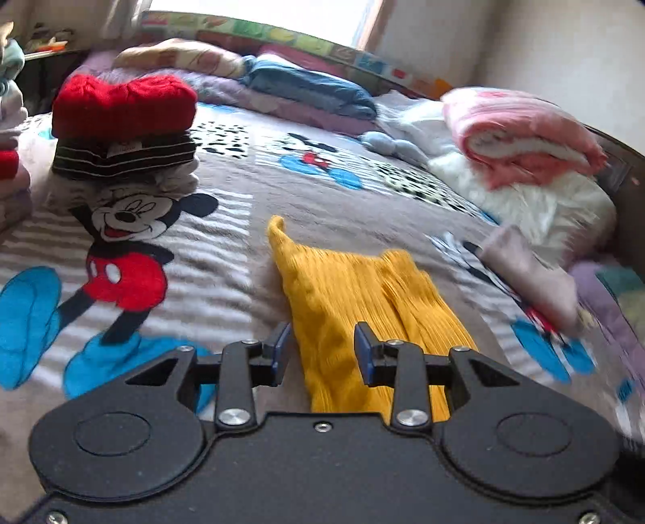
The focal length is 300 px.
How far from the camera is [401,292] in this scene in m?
0.304

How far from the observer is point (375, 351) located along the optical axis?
0.104 meters

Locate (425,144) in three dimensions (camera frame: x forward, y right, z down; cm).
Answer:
(114.9, 42.4, -48.6)

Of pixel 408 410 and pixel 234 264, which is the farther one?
pixel 234 264

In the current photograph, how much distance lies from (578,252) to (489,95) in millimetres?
635

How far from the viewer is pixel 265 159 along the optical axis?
57.4cm

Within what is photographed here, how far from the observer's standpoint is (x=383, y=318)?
0.280 m

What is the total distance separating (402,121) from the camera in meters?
1.198

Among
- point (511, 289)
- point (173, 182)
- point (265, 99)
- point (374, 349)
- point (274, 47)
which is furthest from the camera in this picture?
point (274, 47)

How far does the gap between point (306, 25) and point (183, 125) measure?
1499 mm

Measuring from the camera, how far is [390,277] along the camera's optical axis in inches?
13.17

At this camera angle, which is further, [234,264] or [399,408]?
[234,264]

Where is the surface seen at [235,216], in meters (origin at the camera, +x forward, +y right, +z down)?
(0.360, -0.111, -0.054)

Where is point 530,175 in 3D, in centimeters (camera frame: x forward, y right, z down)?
(74.9, 64.2, -26.1)

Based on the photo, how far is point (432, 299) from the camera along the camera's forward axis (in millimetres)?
308

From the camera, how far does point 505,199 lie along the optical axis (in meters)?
0.770

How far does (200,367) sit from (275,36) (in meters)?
1.631

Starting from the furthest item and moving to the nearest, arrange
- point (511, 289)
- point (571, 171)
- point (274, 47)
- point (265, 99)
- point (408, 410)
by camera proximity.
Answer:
point (274, 47) → point (265, 99) → point (571, 171) → point (511, 289) → point (408, 410)

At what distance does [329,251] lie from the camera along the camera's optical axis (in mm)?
367

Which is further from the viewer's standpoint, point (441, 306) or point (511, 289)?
point (511, 289)

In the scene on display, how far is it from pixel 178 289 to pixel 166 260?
40 mm

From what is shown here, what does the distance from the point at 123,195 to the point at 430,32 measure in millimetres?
1868

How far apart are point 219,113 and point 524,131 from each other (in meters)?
0.973
